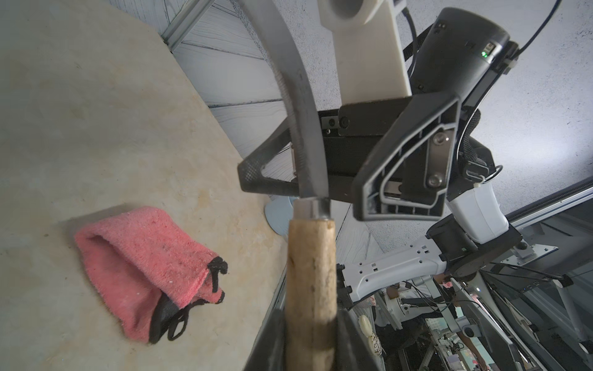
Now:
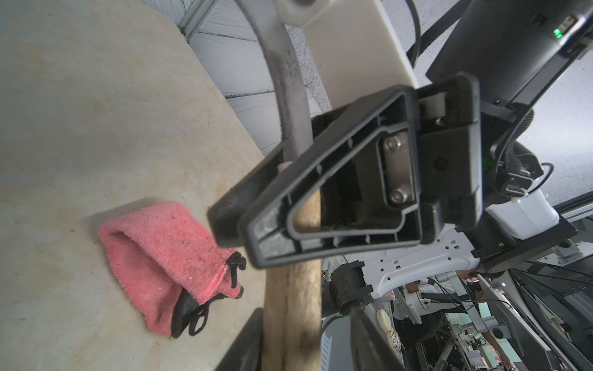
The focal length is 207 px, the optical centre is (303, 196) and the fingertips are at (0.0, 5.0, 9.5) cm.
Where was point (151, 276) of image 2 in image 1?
[129, 281]
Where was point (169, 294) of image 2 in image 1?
[147, 299]
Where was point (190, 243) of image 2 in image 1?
[170, 248]
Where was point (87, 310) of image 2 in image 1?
[60, 316]
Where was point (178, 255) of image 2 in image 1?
[158, 259]
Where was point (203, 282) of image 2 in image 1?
[183, 285]
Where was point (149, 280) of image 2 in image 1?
[126, 285]
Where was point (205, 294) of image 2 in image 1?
[186, 298]
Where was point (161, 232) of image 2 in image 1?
[142, 237]
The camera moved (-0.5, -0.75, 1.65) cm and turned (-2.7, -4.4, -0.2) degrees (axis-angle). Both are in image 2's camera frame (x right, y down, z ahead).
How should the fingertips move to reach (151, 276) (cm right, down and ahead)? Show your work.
Same point in image 1: (129, 281)
Lens distortion: small
Corrected for the turn = (129, 281) rotated by (2.7, 4.4, 0.2) degrees = (157, 265)
Shift in y = 265 - 276 = -11 px
Pixels from centre = 265 - 196 = 69 px
Depth = (focal length × move down - pixels from centre × move ahead) / shift = (207 × (-0.75) - 69 × 1.65) / (-11) = (-155.25 - 113.85) / (-11) = -269.1 / (-11) = 24.5 cm
Right of the camera ≈ -18.0 cm
Down from the camera ≈ 8.9 cm
Offset = (right, down, depth) - fingertips = (-18.0, 8.9, 24.5) - (0.0, 5.0, 9.5) = (-18.0, 3.9, 15.0) cm
Is that point where the fingertips would close? no
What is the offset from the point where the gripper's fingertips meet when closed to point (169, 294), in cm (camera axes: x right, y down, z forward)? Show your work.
Same point in image 1: (147, 299)
Lens distortion: small
Corrected for the turn = (147, 299) rotated by (2.7, 4.4, 0.2) degrees = (173, 282)
Shift in y = 282 - 294 = -12 px
Pixels from centre = 282 - 196 = 86 px
Depth = (focal length × move down - pixels from centre × move ahead) / shift = (207 × (-0.75) - 86 × 1.65) / (-12) = (-155.25 - 141.9) / (-12) = -297.15 / (-12) = 24.8 cm
Right of the camera ≈ -16.1 cm
Down from the camera ≈ 11.0 cm
Offset = (right, down, depth) - fingertips = (-16.1, 11.0, 24.8) - (0.0, 5.0, 9.5) = (-16.1, 6.0, 15.3) cm
Is that point where the fingertips would close? no
